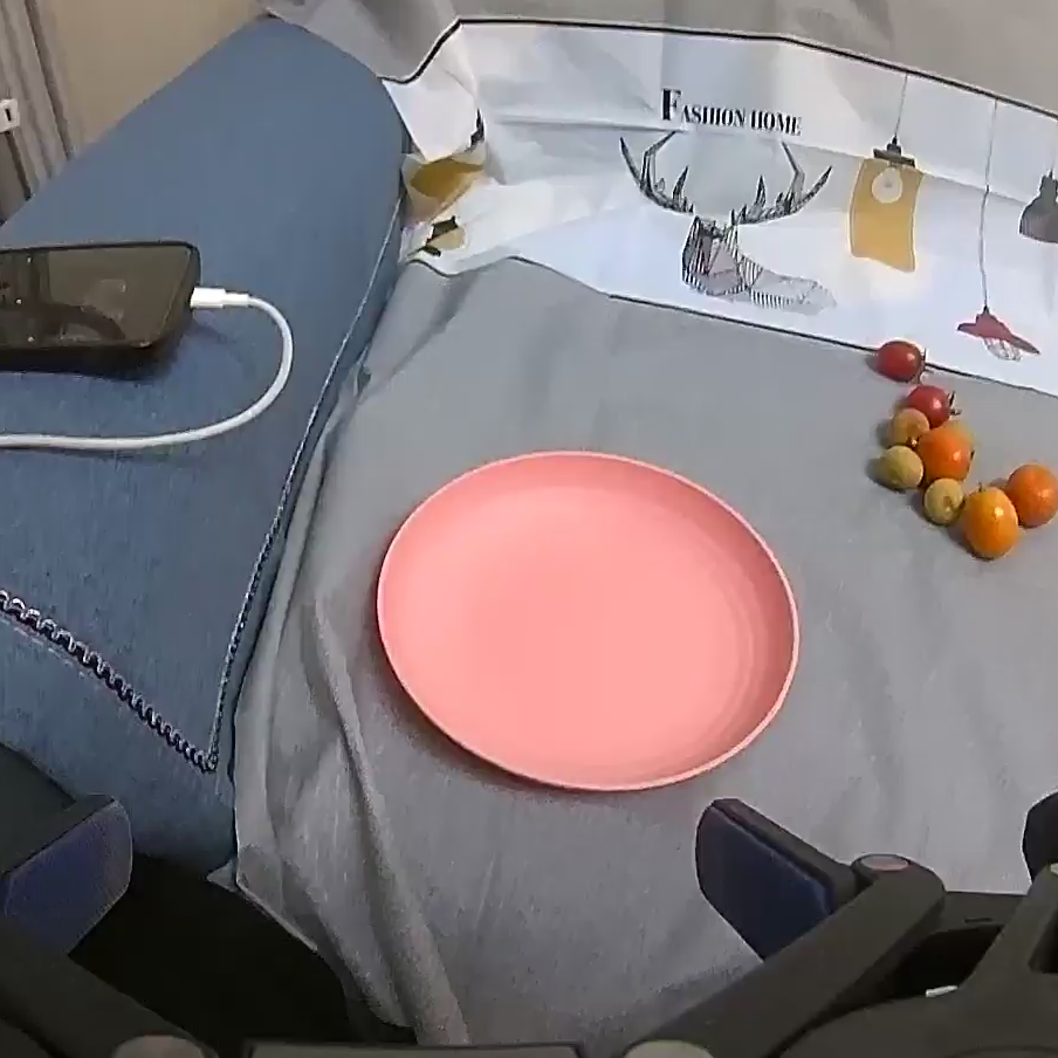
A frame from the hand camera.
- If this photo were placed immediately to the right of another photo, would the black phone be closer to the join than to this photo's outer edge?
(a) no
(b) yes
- (b)
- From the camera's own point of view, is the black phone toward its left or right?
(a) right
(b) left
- (b)
